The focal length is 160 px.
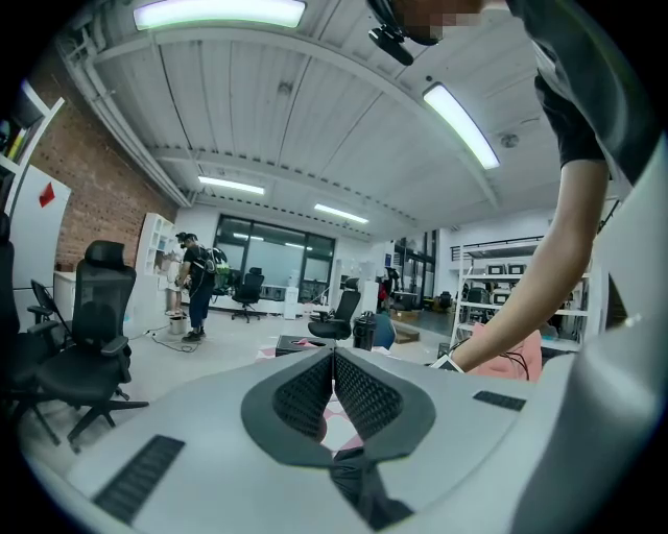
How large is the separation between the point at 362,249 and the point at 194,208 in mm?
5281

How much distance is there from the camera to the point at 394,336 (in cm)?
155.0

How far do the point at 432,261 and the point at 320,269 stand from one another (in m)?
4.701

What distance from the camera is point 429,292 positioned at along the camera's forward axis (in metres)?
6.048

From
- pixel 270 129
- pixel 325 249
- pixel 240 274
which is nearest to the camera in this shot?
pixel 270 129

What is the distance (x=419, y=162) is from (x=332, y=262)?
3761mm

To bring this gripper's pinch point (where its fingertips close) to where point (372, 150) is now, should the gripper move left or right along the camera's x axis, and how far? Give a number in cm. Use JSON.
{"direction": "right", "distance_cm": 53.1}

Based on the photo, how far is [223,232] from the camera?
3872mm

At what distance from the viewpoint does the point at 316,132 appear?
1.659m

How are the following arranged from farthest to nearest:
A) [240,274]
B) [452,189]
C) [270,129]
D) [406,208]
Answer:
[240,274] → [406,208] → [452,189] → [270,129]

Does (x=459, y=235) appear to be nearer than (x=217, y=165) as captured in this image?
No

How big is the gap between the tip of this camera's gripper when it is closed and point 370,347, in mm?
537

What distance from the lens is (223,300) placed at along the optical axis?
3610mm

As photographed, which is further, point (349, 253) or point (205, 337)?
point (349, 253)

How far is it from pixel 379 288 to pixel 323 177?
400.4cm

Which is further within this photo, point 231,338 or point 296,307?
point 296,307

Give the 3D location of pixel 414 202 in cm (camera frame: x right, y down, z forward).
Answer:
(170.9, -138.7, 295.6)

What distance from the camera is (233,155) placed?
6.665ft

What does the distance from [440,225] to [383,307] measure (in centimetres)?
329.5

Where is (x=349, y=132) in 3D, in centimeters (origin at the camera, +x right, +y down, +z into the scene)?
(20.0, -170.6, 161.6)

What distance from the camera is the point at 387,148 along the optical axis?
176.8cm

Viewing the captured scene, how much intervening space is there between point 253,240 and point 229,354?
3256mm

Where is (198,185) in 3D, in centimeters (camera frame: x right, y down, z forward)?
(-312.5, -195.9, 276.8)

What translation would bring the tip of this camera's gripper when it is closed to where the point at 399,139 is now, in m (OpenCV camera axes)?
(0.821, -1.687, 1.463)

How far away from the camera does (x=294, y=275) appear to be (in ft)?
13.827

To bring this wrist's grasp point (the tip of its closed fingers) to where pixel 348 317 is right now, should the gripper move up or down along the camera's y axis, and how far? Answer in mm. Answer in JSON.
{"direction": "down", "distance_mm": 646}

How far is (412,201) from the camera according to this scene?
294.5 cm
